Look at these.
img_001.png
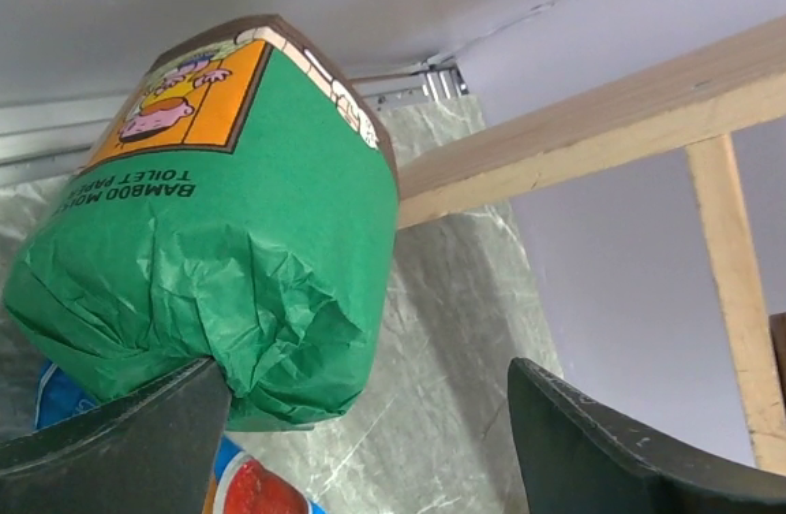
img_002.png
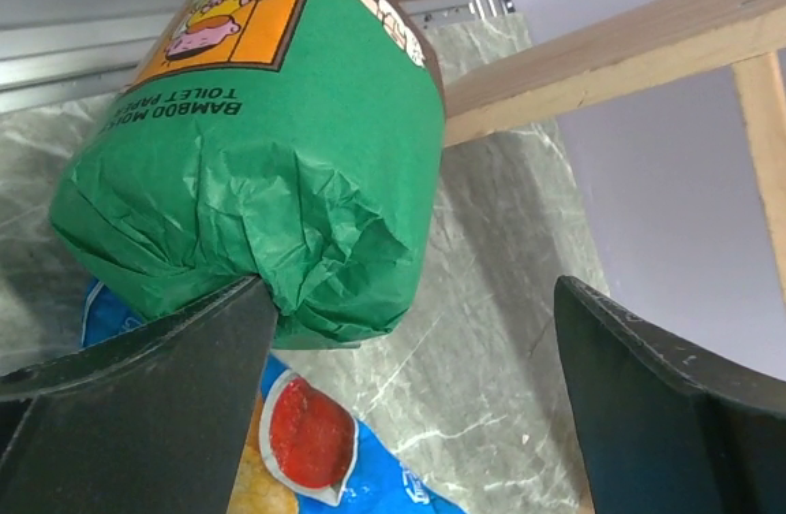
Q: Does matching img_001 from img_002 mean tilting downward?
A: no
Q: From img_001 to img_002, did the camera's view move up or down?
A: down
